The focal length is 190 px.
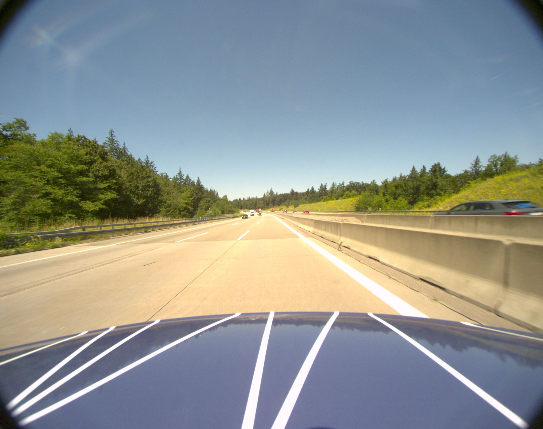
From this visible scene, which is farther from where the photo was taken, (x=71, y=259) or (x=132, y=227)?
(x=132, y=227)

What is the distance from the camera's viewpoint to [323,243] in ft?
34.0

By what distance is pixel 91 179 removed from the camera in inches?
785

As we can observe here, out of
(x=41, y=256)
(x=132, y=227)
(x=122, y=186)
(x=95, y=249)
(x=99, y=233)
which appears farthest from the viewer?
(x=122, y=186)

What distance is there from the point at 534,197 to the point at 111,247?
39.7 meters

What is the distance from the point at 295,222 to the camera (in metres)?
23.9

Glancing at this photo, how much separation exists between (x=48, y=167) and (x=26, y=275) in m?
21.1

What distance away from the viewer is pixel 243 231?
18.6 meters

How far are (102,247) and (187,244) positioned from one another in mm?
5268

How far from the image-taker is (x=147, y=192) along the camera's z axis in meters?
32.5

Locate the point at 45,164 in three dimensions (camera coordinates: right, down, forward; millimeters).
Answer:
(-22956, -5271, 19260)

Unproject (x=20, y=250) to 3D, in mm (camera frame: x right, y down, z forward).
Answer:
(-13217, 1783, 9978)

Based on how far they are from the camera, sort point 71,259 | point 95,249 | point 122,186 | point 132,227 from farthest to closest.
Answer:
point 122,186 → point 132,227 → point 95,249 → point 71,259

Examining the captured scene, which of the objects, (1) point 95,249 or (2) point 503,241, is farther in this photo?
(1) point 95,249

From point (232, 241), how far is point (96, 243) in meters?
10.2

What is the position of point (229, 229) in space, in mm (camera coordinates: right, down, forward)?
(-4779, 1468, 21009)

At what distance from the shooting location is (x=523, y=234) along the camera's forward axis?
546 cm

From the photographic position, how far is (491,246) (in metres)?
6.19

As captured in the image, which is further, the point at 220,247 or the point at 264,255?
the point at 220,247

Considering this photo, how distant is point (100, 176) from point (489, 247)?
30534 mm

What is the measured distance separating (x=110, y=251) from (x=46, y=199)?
16.0m

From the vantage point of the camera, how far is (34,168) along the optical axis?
19083 millimetres

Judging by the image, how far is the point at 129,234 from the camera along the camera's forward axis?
18.8 meters
